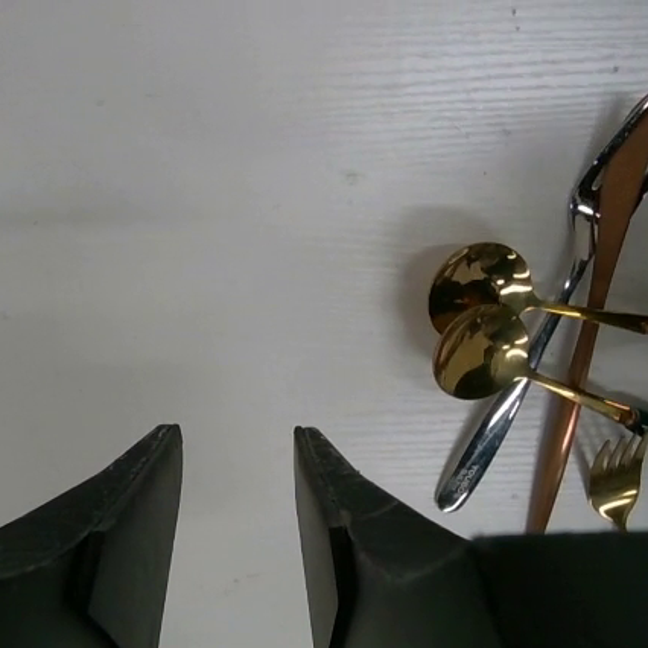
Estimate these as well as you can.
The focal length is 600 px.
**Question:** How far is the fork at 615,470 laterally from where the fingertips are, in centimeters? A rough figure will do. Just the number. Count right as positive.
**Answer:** 17

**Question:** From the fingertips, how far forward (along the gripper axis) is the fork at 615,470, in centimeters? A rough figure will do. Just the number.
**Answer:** 5

